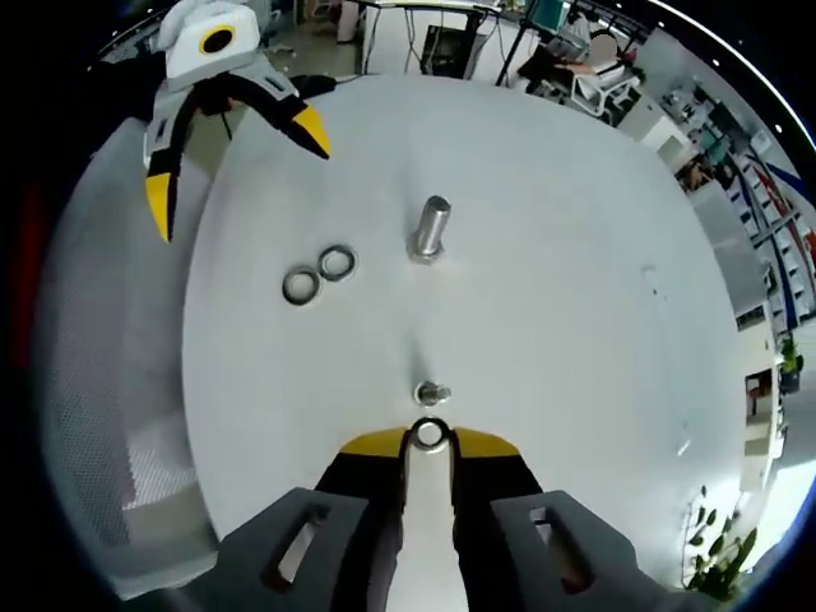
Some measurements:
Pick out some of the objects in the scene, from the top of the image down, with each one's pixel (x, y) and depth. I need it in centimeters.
- silver metal bolt: [426, 246], 22.1 cm
- silver metal bolt: [429, 394], 18.9 cm

